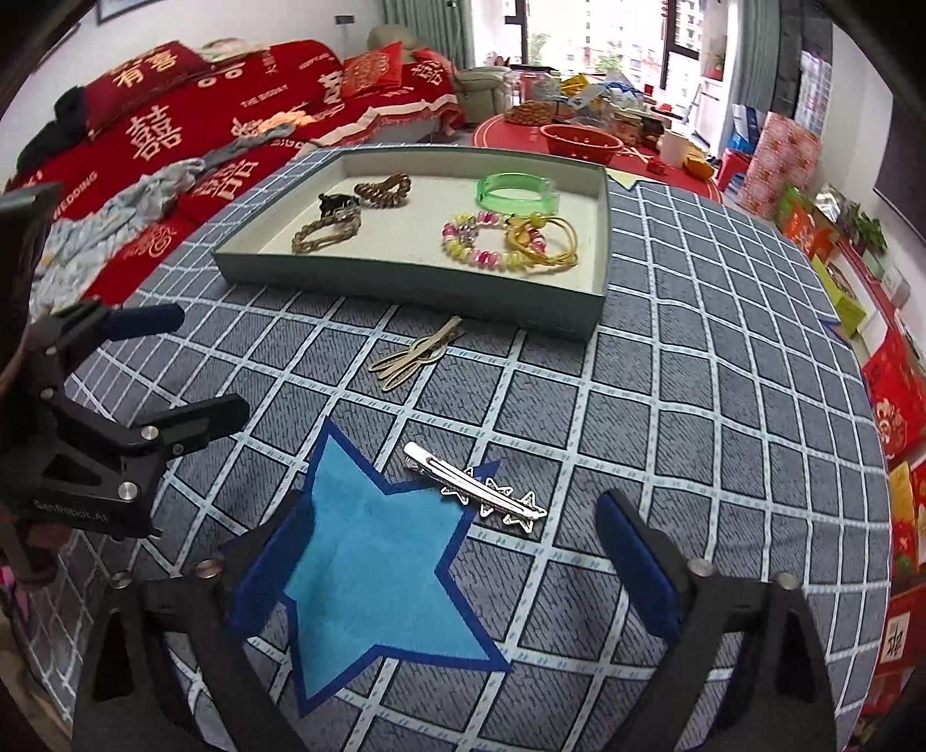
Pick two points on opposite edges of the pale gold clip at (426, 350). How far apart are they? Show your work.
Real size ≈ 5.2 cm
Edge pixels: (377, 379), (461, 331)
Size in pixels = √((461 − 377)² + (379 − 331)²) = 97 px
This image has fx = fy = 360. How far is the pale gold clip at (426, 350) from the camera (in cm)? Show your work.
Distance = focal length × real size ÷ size in pixels = 360 × 5.2 ÷ 97 = 19.3 cm
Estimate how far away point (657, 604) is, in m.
0.061
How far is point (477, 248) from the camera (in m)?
0.233
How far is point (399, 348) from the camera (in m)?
0.192
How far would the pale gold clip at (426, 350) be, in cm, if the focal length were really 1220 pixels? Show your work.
Distance = focal length × real size ÷ size in pixels = 1220 × 5.2 ÷ 97 = 65.4 cm
